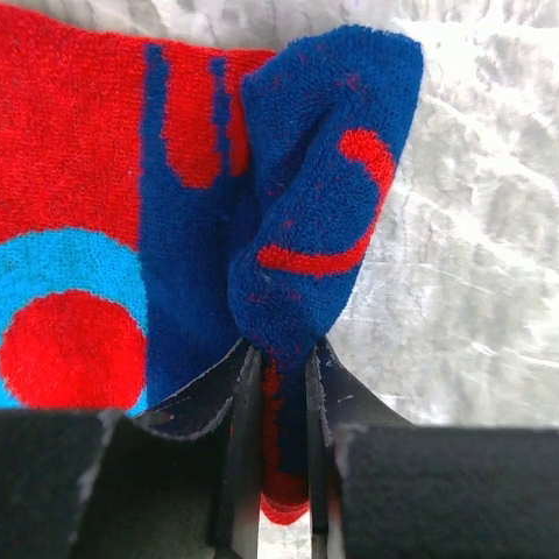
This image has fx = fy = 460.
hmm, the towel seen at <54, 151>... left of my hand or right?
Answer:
left
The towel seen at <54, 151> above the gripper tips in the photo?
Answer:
yes
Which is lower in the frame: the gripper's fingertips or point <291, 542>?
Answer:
point <291, 542>
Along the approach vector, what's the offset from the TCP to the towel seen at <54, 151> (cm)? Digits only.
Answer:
2.4
